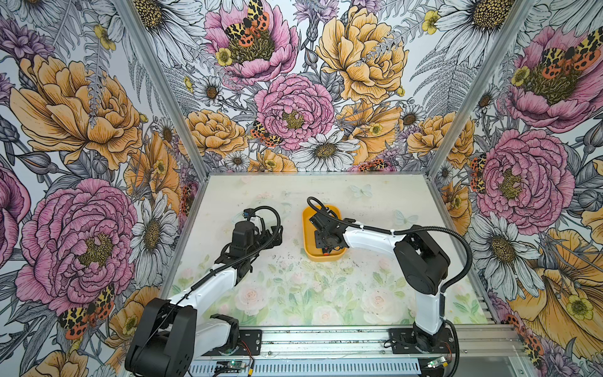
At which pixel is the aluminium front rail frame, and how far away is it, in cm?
(512, 351), 74.7 cm
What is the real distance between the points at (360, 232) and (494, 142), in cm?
64.6
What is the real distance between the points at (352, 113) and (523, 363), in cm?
102.6
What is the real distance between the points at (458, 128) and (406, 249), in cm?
80.9
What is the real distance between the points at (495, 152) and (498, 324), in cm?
60.9
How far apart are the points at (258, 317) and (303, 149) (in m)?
0.75
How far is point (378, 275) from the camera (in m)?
0.90
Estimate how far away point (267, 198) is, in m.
1.14
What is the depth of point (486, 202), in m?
0.90
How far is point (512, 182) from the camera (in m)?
0.79
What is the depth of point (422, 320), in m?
0.64
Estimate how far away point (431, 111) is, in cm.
101.7
